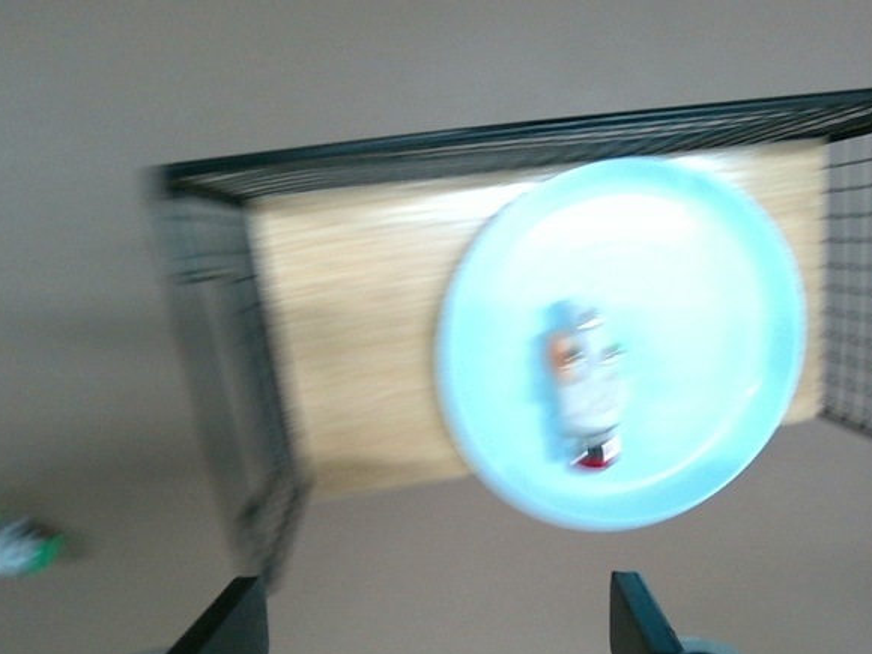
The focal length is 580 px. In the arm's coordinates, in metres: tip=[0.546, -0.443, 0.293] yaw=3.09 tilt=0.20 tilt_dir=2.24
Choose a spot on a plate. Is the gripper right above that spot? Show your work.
Plate: at (645, 239)
Spot straight below the gripper: (421, 423)
Error right in the image ≈ 0.114 m
Error up in the image ≈ 0.091 m
Image right, in the arm's axes = (cos(yaw), sin(yaw)) = (cos(3.09), sin(3.09)) = (-0.999, 0.052)
Image up, in the arm's axes = (-sin(yaw), cos(yaw)) = (-0.052, -0.999)
Move = error right × image right + error up × image up = 0.114 × (-0.999, 0.052) + 0.091 × (-0.052, -0.999) = (-0.119, -0.085) m
Target = tip + move = (0.546, -0.443) + (-0.119, -0.085) = (0.427, -0.528) m
Length of the move = √((-0.119)² + (-0.085)²) = 0.146 m
Lined up (within 0.02 m)? 0.146 ≥ 0.02, so no
